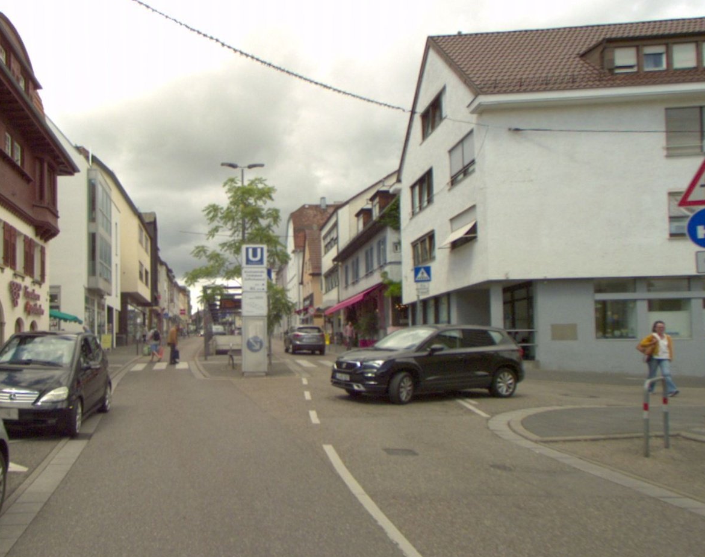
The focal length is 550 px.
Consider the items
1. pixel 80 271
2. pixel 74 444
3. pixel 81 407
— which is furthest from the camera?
pixel 80 271

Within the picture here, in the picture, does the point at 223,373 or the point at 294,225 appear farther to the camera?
the point at 294,225

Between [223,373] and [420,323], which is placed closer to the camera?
[223,373]

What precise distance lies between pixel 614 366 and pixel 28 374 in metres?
18.5

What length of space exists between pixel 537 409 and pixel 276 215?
442 inches

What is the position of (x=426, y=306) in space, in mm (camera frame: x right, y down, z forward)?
(3002, 1298, 26386)

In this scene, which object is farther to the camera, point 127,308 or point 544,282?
point 127,308

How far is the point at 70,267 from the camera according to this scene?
27.0 metres

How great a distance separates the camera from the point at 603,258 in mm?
20536

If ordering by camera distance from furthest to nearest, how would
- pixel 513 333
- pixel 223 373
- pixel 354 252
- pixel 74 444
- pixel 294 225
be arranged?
1. pixel 294 225
2. pixel 354 252
3. pixel 513 333
4. pixel 223 373
5. pixel 74 444

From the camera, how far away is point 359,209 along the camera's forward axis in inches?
1785

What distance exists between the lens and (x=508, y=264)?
20.0 metres

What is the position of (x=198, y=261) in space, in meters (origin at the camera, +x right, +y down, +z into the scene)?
(-5.46, -0.67, 18.98)

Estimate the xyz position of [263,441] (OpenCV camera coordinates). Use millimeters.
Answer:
(-1299, 2359, 7771)

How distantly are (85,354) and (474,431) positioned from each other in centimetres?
670

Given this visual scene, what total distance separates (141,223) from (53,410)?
39705 mm

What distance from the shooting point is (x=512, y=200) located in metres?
20.3

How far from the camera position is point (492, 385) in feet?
41.4

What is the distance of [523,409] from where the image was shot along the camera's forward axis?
481 inches

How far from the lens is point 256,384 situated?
49.1 ft

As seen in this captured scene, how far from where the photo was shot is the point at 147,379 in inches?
649

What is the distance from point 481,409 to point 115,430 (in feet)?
23.9

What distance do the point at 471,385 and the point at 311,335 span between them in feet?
57.2
